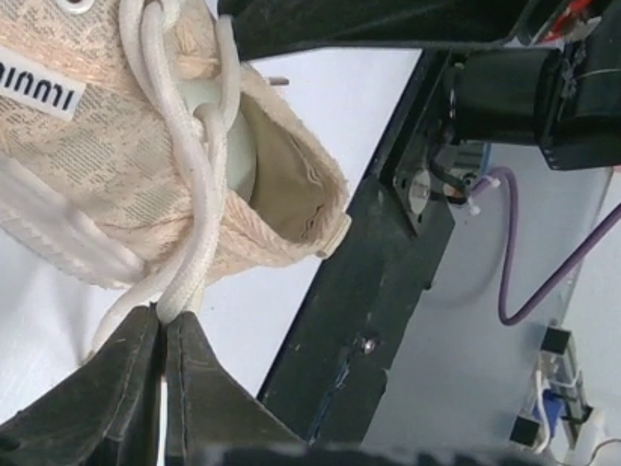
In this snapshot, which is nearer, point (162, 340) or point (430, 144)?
point (162, 340)

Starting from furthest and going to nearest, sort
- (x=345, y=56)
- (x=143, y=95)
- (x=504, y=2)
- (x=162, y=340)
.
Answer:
1. (x=345, y=56)
2. (x=504, y=2)
3. (x=143, y=95)
4. (x=162, y=340)

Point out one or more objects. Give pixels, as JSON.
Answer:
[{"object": "lace", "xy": [205, 207]}]

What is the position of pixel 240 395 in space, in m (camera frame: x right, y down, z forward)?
(-0.010, 0.023, 0.093)

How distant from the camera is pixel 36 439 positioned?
71mm

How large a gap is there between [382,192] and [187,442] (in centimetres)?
35.3

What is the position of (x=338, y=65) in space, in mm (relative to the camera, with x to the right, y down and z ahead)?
(13, -88, 354)

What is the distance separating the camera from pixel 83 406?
0.084m

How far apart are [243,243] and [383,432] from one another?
1.128ft

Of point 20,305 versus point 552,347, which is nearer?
point 20,305

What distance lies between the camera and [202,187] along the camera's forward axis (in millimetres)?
145

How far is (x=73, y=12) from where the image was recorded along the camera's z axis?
134 mm

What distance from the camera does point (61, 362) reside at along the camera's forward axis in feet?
0.746

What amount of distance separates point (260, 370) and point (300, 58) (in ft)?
0.519

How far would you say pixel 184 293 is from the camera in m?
0.138

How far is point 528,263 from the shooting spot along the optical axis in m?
0.720

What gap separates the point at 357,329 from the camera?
1.382 ft

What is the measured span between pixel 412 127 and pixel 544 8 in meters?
0.247
